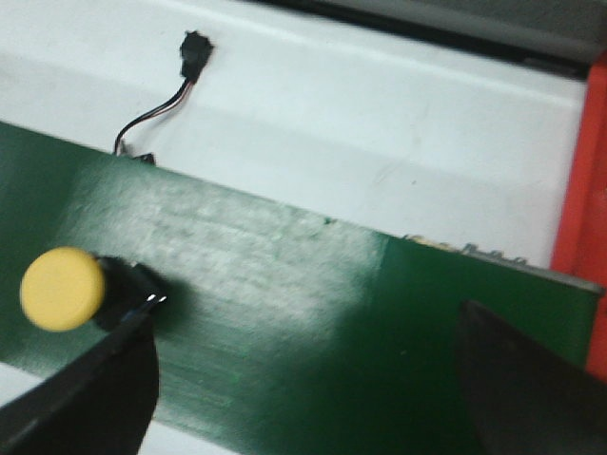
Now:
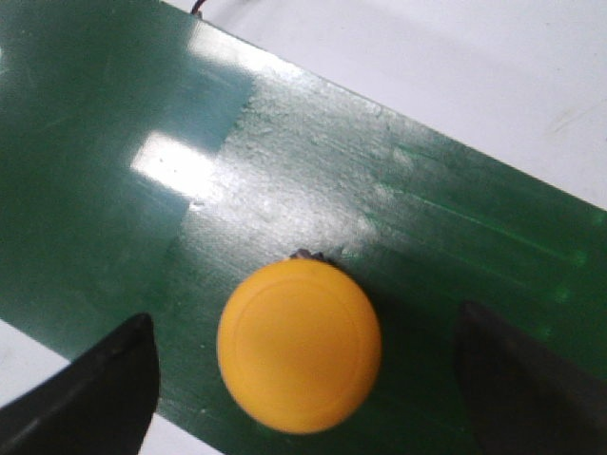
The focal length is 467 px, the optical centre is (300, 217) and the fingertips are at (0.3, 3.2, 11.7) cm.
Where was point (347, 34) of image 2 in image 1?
[229, 139]
